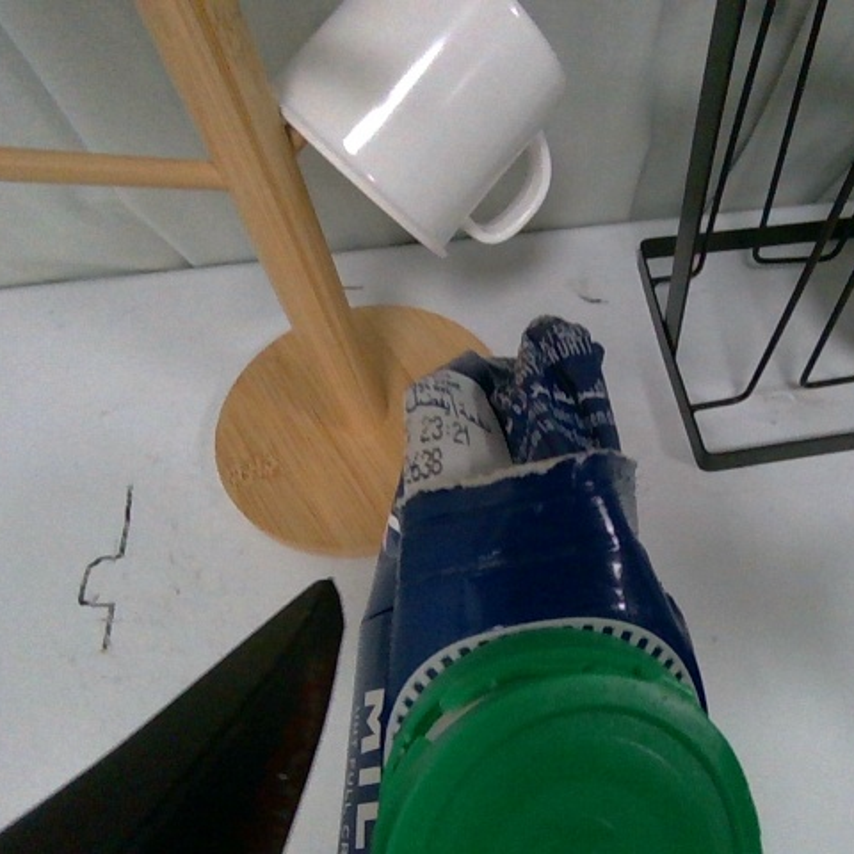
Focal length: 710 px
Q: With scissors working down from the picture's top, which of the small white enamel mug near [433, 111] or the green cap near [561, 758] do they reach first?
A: the small white enamel mug
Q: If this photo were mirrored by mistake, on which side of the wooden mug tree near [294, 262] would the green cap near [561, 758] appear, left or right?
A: left
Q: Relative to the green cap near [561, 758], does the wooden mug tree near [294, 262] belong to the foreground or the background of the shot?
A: the background
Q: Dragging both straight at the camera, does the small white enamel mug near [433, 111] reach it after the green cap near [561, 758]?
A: yes
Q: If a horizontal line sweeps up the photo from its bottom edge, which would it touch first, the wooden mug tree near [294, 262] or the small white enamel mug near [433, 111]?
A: the wooden mug tree
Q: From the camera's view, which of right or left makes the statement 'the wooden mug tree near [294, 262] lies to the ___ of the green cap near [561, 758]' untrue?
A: right
